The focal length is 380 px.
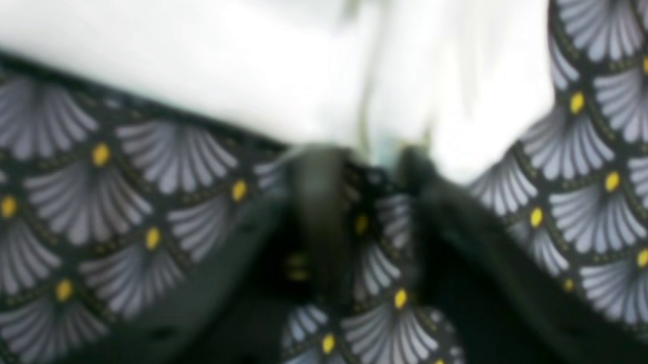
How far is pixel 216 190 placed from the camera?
0.12 meters

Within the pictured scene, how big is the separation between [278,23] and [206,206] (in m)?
0.06

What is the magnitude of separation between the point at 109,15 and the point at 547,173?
137 millimetres

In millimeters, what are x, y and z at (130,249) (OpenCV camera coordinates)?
(-56, 20, 120)

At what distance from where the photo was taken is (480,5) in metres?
0.11

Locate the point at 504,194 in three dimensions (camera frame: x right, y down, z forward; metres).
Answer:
(0.061, 0.004, 0.122)

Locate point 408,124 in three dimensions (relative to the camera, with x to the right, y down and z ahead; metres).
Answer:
(0.024, -0.016, 0.109)

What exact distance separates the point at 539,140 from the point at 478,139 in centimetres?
2.7

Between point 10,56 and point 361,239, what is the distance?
0.361ft

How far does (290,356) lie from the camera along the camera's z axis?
0.401 ft

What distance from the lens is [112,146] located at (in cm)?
11.9

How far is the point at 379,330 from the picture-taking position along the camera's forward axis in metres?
0.12

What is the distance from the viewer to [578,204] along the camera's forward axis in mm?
122

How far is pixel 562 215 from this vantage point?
0.401ft

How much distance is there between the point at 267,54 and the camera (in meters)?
0.11

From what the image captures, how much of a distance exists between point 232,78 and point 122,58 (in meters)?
0.03

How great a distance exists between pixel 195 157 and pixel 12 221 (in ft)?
0.17

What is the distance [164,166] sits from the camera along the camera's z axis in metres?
0.12
